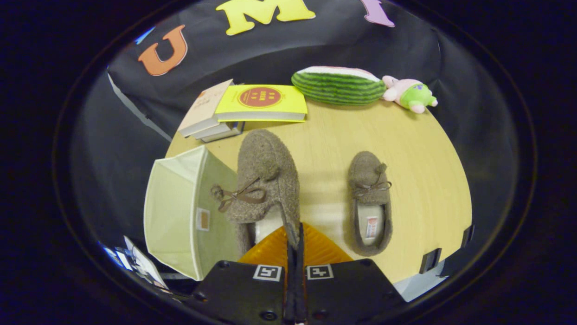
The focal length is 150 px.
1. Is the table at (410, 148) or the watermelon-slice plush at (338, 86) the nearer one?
The table.
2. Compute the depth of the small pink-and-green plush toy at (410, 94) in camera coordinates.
31.5 centimeters.
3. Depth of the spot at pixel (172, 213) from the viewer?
28.2 centimeters.
